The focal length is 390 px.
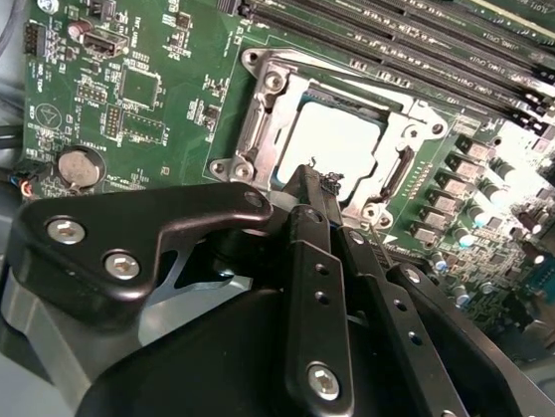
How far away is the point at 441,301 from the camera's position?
0.109 m

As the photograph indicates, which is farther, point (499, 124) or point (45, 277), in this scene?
point (499, 124)

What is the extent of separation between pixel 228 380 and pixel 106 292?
25 mm

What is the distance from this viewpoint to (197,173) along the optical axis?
204 mm

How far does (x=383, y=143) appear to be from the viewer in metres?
0.186

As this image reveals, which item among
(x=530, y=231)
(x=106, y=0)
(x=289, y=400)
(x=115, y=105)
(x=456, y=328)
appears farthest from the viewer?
(x=530, y=231)

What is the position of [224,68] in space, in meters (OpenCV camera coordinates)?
(-0.024, -0.063, 0.178)

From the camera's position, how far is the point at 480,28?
16.4cm

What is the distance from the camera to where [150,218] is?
0.283 feet

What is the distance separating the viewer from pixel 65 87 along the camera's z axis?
183 millimetres

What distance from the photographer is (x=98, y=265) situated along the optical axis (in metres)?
0.070

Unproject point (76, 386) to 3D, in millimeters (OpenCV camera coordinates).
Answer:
(-33, 29, 63)

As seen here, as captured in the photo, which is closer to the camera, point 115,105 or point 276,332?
point 276,332

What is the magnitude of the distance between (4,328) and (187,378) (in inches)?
1.65

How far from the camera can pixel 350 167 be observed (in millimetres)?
192

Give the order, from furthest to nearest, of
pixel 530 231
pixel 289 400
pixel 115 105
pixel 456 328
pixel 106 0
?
pixel 530 231
pixel 115 105
pixel 106 0
pixel 456 328
pixel 289 400

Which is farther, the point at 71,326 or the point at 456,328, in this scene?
the point at 456,328

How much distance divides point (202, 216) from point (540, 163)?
0.612 feet

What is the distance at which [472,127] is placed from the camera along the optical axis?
0.190 meters

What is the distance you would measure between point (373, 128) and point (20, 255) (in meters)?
0.151

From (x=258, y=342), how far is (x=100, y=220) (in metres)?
0.040

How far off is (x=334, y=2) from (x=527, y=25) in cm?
7.2

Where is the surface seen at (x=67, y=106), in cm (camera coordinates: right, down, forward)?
(-10.0, -4.8, 18.7)
